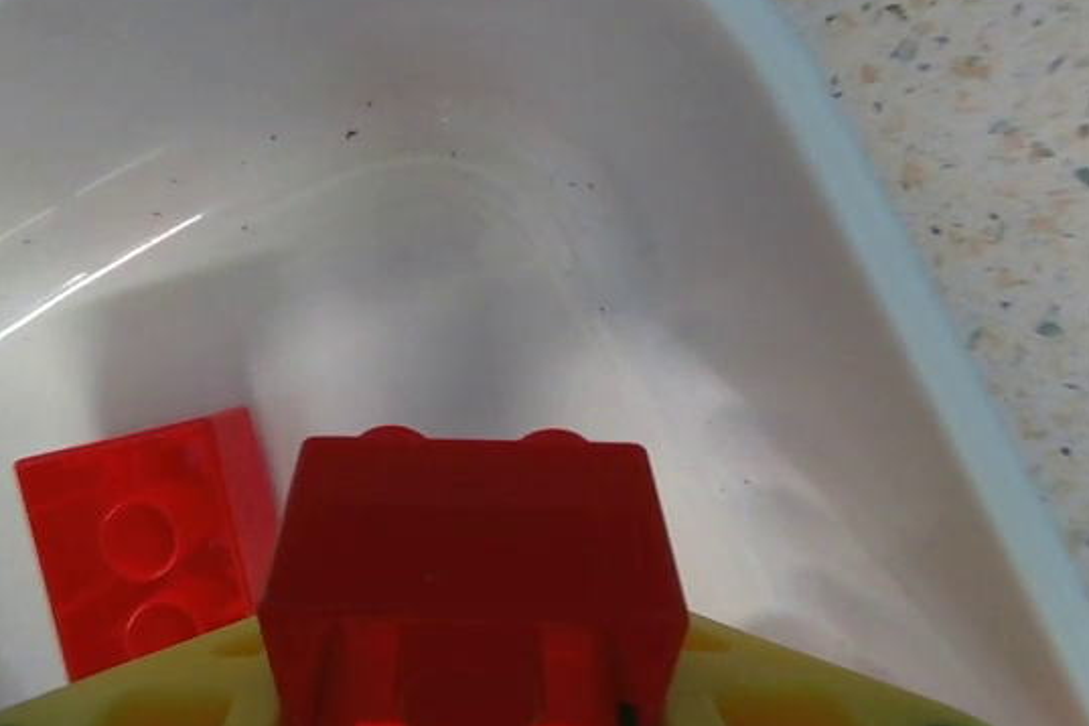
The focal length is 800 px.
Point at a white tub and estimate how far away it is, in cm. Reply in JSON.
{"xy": [102, 211], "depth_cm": 13.2}
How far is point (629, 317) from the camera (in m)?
0.135
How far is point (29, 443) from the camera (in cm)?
14.4
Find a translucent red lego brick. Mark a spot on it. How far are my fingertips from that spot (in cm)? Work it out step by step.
Where the fingertips would meet: pixel (467, 645), depth ≈ 9.3 cm
Translucent red lego brick: pixel (473, 615), depth ≈ 5.9 cm
Ahead = object depth − fingertip depth = 5.9 − 9.3 = -3.4 cm
Right of the fingertips ≈ 0.0 cm
Down from the fingertips ≈ -1.5 cm
Total distance = √(ahead² + right² + down²) = √((-3.4)² + 0.0² + (-1.5)²) = 3.7 cm
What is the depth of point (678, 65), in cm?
13.7
